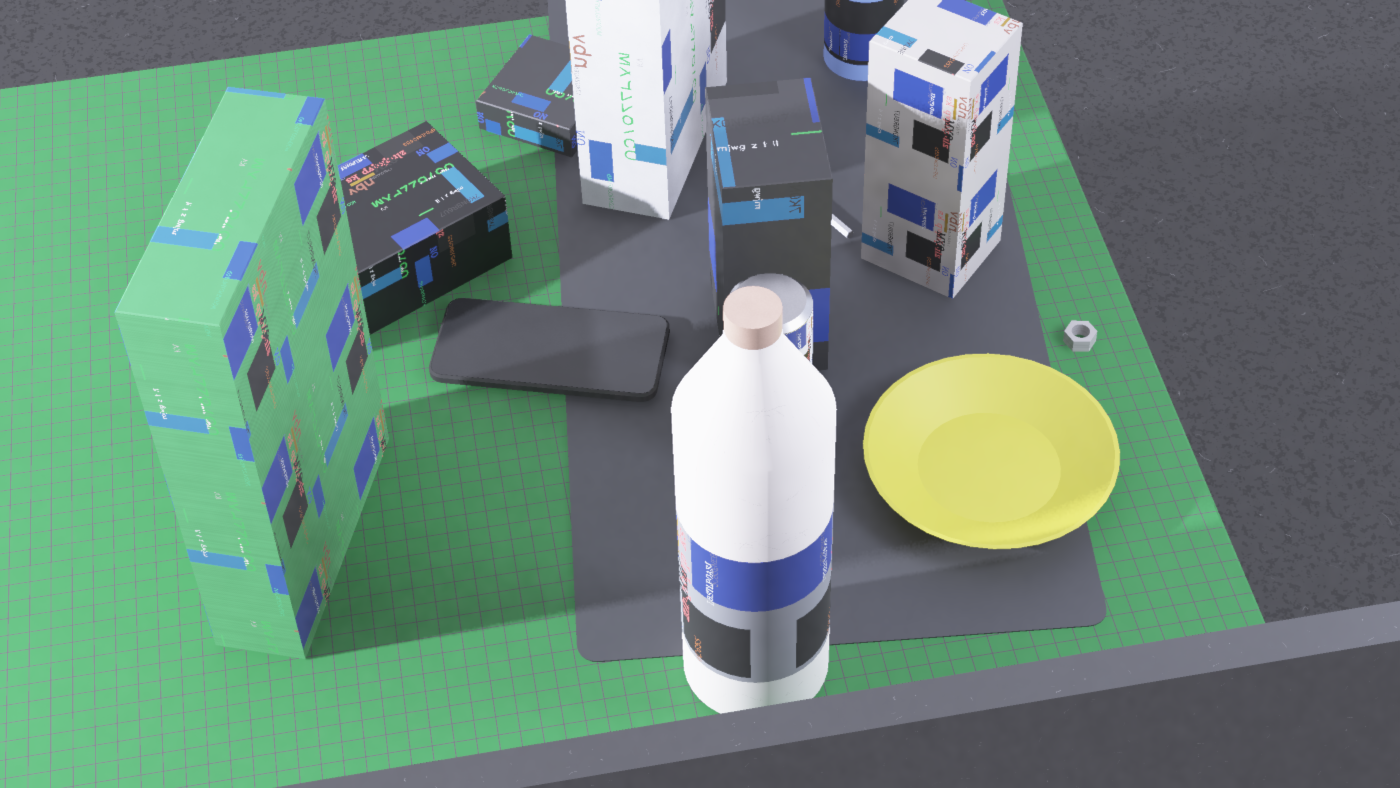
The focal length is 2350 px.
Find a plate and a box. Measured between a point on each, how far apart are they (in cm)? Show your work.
Plate: pixel (991, 451), depth ≈ 152.8 cm
Box: pixel (769, 193), depth ≈ 145.4 cm
Gap across the image ≈ 21.8 cm
Depth gap = 152.8 − 145.4 = 7.4 cm
Straight-line distance = √(gap across the image² + depth gap²) = √(21.8² + 7.4²) = 23.0 cm
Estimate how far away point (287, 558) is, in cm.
137.5
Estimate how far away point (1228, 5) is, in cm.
278.7
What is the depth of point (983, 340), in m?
1.60
